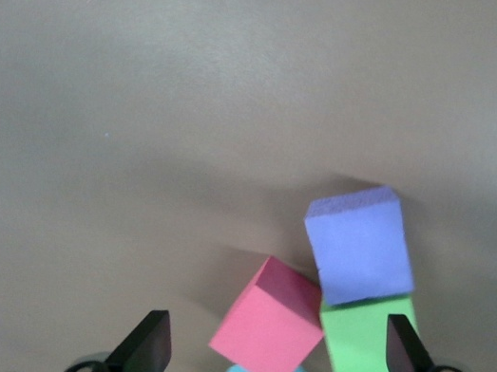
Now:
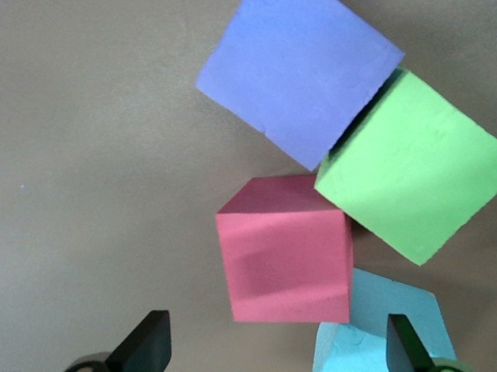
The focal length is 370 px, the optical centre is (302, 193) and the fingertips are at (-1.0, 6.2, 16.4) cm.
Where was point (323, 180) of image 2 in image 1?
[327, 313]
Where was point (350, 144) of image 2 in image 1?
[355, 309]
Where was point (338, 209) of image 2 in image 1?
[322, 332]
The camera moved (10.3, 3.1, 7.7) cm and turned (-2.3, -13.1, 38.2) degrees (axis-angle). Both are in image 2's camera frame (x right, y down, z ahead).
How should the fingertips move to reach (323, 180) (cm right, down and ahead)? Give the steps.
Same point in image 1: (327, 313)
Lens distortion: small
Without the rotation = (327, 313) rotated by (2.3, 13.1, -38.2) degrees = (477, 234)
Shift in x = 477 - 323 = 154 px
Pixels from centre = 477 - 302 = 175 px
Depth = (focal length * move right - pixels from centre * move ahead) / shift = (370 * 10.3 - 175 * 7.7) / 154 = (3811 - 1347.5) / 154 = 2463.5 / 154 = 16.0 cm
Right of the camera = (x - centre x) * depth / focal length = (323 - 302) * 16.0 / 370 = 0.9 cm
Down from the camera = (y - centre y) * depth / focal length = (180 - 193) * 16.0 / 370 = -0.6 cm
Offset = (right, down, depth) - fingertips = (0.9, -0.6, 16.0) - (-1.0, 6.2, 16.4) = (1.9, -6.8, -0.4) cm
Between the fingers? no
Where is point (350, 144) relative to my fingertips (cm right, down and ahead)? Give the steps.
Same point in image 1: (355, 309)
Lens distortion: small
Without the rotation = (355, 309) rotated by (2.3, 13.1, -38.2) degrees = (501, 213)
Shift in x = 501 - 350 = 151 px
Pixels from centre = 501 - 302 = 199 px
Depth = (focal length * move right - pixels from centre * move ahead) / shift = (370 * 10.3 - 199 * 7.7) / 151 = (3811 - 1532.3) / 151 = 2278.7 / 151 = 15.1 cm
Right of the camera = (x - centre x) * depth / focal length = (350 - 302) * 15.1 / 370 = 2.0 cm
Down from the camera = (y - centre y) * depth / focal length = (144 - 193) * 15.1 / 370 = -2.0 cm
Offset = (right, down, depth) - fingertips = (2.0, -2.0, 15.1) - (-1.0, 6.2, 16.4) = (3.0, -8.2, -1.3) cm
Between the fingers? no
